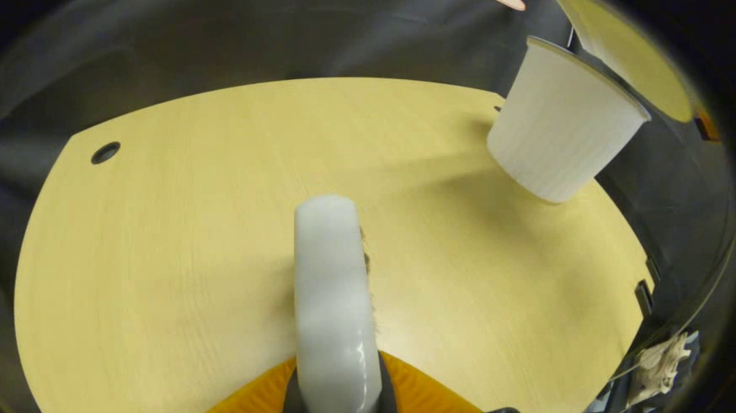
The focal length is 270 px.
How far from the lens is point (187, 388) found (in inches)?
5.50

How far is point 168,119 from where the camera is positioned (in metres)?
0.362

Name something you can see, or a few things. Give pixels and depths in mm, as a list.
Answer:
- broom [333, 309]: 113 mm

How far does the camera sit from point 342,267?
128 millimetres

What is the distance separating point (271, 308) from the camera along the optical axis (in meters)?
0.213

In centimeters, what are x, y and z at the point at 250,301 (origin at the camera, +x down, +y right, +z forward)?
(9.6, -10.5, 21.2)

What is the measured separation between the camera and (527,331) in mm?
241

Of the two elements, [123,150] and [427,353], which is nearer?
[427,353]

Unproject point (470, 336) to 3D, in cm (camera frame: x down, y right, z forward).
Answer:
(14.3, 10.8, 22.9)

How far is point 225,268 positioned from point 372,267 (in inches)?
5.79

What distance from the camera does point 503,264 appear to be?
30.0cm

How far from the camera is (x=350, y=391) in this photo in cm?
8.9

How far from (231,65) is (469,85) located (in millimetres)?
628

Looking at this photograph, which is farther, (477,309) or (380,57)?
(380,57)

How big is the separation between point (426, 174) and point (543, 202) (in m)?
0.238

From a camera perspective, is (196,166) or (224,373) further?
(196,166)

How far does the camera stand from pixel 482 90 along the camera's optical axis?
72.1cm

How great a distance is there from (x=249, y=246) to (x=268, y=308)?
75 mm
